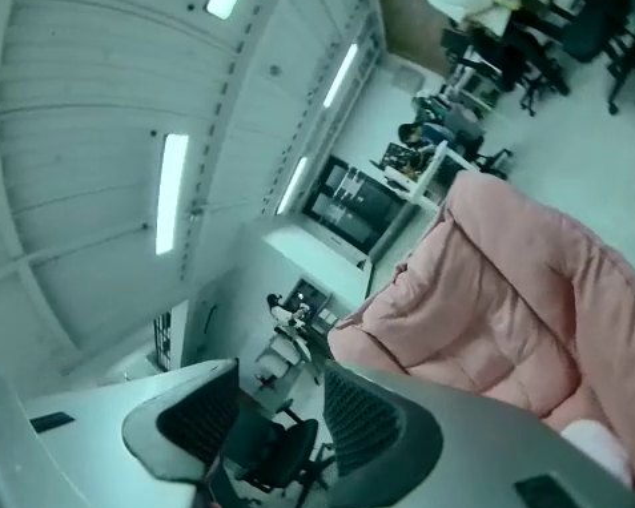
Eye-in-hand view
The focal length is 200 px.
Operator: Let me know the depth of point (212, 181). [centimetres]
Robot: 211.0 centimetres.
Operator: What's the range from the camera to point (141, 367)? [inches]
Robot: 129.3 inches.
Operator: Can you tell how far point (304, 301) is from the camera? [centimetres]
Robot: 375.6 centimetres.
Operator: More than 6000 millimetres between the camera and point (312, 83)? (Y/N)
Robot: N.
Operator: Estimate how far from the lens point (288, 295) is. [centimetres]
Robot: 382.2 centimetres.
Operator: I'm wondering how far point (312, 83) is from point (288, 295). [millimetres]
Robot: 3885 millimetres.
